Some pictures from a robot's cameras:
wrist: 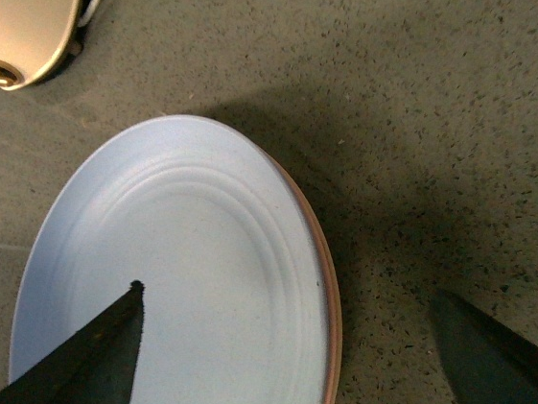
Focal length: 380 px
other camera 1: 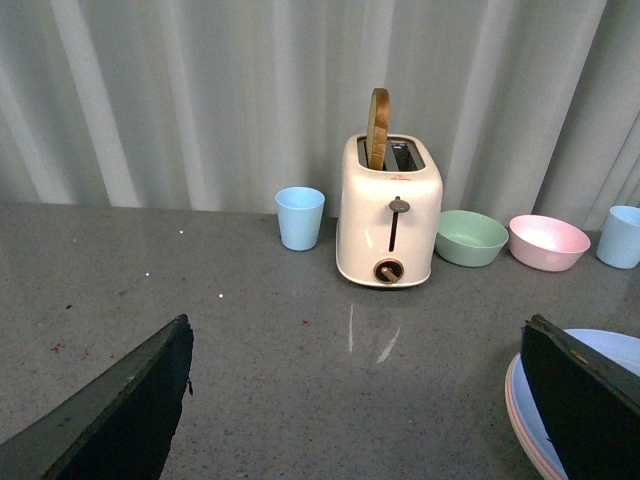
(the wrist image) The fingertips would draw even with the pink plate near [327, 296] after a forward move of 4cm.
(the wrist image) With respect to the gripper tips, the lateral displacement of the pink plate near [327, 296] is 2cm right.
